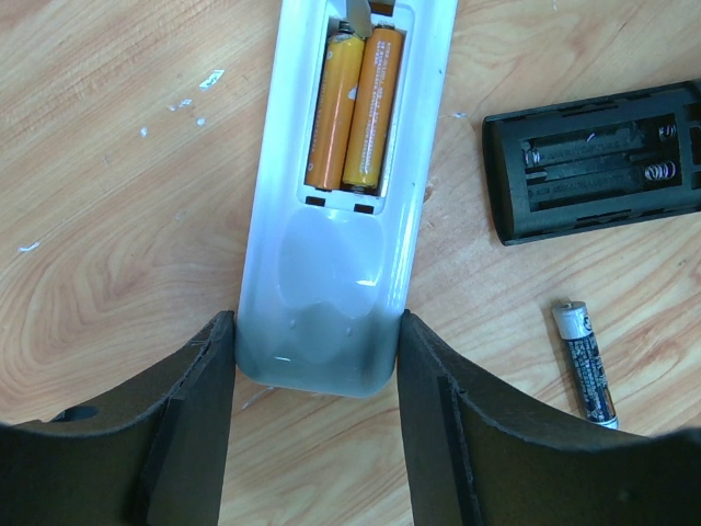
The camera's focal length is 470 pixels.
So which is further, the spot at 111,444 or the spot at 605,207?
Answer: the spot at 605,207
For this image, determine the depth of the spot at 431,141.
Answer: 13.5cm
Kindly provide the distance between the spot at 431,141 and the spot at 605,207.
Answer: 5.8cm
What distance is the spot at 421,351 from the camera at?
Answer: 11.6cm
What's the camera's distance to the spot at 556,363?
Answer: 16.0cm
distance camera the spot at 652,231
Answer: 16.0cm
I'd like the distance from the camera to the spot at 662,204.
Answer: 14.8cm
Between the spot at 111,444 and the spot at 662,204, what's the distance?
Answer: 15.9cm
